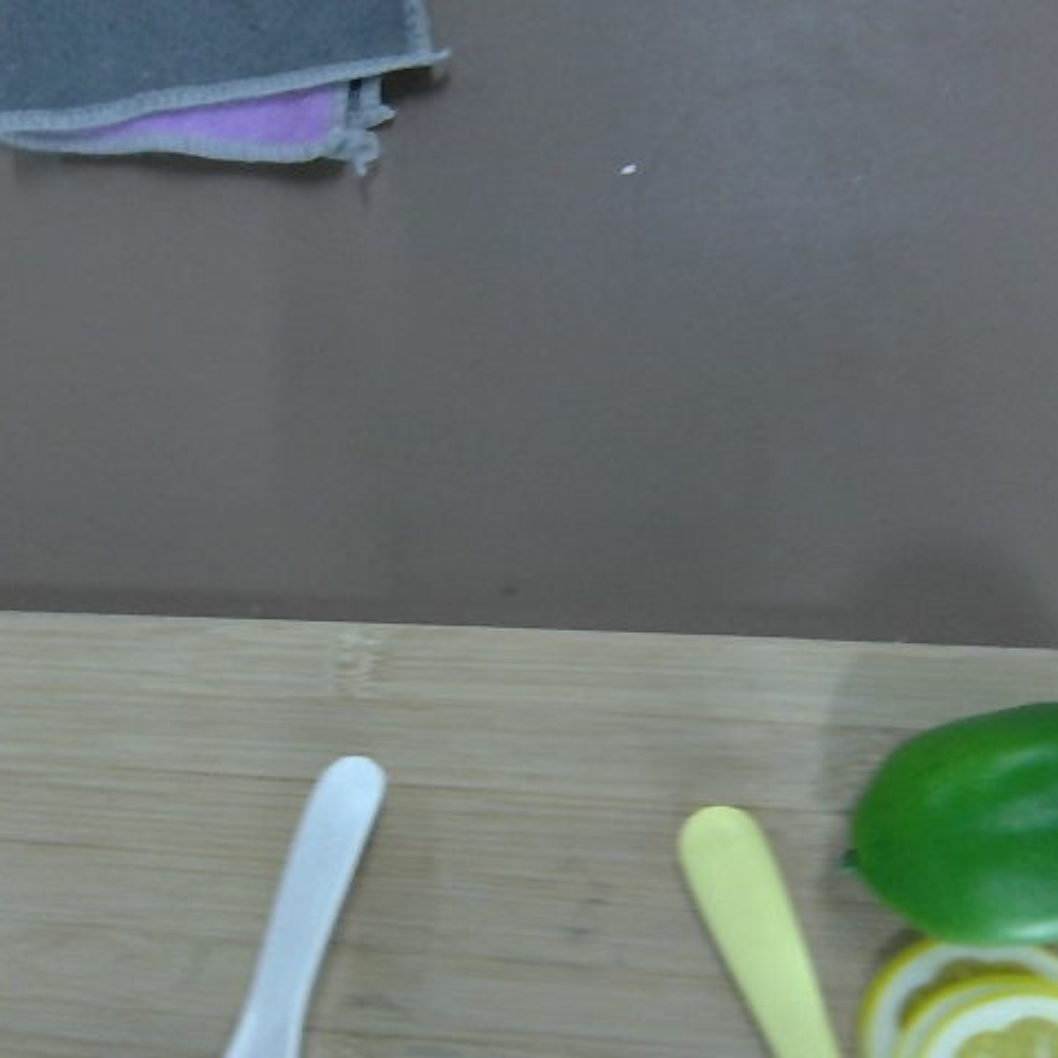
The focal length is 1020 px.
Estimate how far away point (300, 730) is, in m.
0.278
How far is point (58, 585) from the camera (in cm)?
30.6
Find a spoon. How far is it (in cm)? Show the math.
Position in the image: (342, 810)
Edge pixels: (277, 901), (336, 920)
Span in the image = sqrt((336 - 277)**2 + (920 - 901)**2) = 62 px
Real span ~ 1.6 cm
Depth = focal length * real span / span in the image = 1020 * 1.6 / 62 = 26.3 cm
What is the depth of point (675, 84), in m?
0.283
